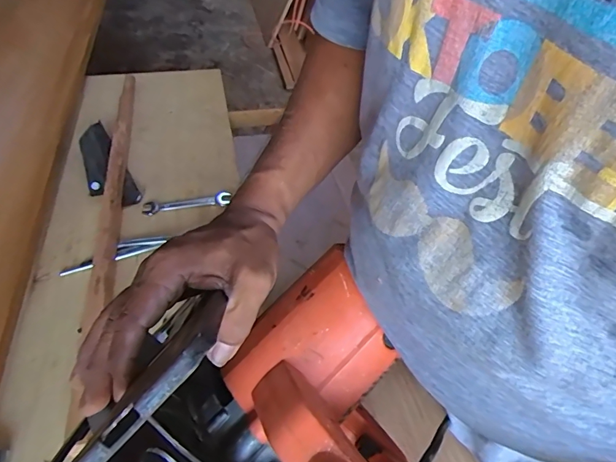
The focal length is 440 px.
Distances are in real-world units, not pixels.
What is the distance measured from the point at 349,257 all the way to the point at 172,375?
0.163 m

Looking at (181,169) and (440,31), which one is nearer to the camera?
(440,31)

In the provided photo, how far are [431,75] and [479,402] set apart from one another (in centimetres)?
17.8

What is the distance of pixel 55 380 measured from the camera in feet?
1.547

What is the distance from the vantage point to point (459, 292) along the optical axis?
221 mm

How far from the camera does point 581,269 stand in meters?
0.174

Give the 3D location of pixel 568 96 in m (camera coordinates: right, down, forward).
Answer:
(0.089, -0.046, 0.151)

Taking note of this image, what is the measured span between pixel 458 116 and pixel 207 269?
0.562ft

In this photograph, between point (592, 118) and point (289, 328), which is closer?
point (592, 118)

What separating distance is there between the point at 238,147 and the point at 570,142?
0.681 m

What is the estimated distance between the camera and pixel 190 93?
3.097 feet

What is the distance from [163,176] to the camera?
70.7 cm

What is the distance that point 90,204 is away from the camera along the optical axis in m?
0.664

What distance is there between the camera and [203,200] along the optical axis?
2.237ft

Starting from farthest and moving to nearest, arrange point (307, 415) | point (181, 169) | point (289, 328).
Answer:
point (181, 169) → point (289, 328) → point (307, 415)

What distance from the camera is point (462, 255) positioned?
0.215 metres

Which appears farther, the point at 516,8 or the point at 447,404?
the point at 447,404

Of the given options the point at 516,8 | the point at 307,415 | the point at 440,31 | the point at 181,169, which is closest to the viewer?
the point at 516,8

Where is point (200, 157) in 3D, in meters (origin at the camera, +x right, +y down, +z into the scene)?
(-0.188, -0.129, 0.763)

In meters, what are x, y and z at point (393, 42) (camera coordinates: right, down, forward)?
(0.042, -0.093, 0.215)

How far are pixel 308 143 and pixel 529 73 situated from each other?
0.193 metres

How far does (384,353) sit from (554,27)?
22.5cm

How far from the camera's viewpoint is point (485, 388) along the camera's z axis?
0.239 metres
